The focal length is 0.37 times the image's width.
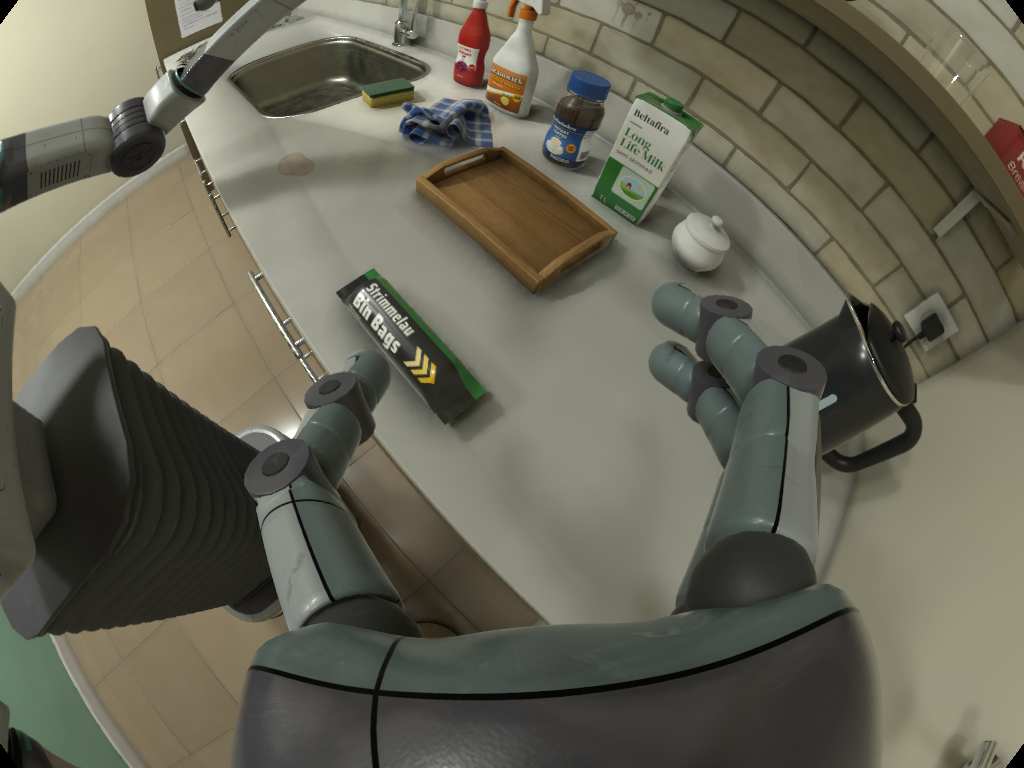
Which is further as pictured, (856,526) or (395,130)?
(395,130)

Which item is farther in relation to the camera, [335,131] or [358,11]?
[358,11]

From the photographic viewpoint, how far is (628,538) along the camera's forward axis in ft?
1.139

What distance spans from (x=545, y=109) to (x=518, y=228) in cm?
43.4

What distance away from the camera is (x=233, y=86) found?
570 millimetres

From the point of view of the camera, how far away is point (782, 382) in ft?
0.203

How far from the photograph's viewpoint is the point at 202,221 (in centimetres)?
141.4

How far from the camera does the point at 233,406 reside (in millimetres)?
1135

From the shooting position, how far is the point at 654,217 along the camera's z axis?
56.2 cm

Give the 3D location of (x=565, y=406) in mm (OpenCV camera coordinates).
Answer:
(56, 24, 391)

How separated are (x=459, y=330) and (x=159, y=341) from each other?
1674 mm

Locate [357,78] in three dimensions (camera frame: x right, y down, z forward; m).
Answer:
(-0.499, -0.987, 0.863)

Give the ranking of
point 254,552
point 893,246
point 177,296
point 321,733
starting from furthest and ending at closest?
point 177,296
point 254,552
point 893,246
point 321,733

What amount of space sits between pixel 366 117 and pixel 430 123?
0.160 metres

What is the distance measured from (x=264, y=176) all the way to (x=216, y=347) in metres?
1.113

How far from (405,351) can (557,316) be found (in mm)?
190

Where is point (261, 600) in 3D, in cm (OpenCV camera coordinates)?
(-65.6, 56.7, 72.0)

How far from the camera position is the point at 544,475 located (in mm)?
358

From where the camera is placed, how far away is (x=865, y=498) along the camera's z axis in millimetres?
393

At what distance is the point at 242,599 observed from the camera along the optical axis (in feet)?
2.276

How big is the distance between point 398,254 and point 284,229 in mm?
176

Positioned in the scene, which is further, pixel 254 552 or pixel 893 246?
pixel 254 552

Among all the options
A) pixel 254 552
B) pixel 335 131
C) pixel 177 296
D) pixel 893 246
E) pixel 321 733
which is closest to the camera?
pixel 321 733
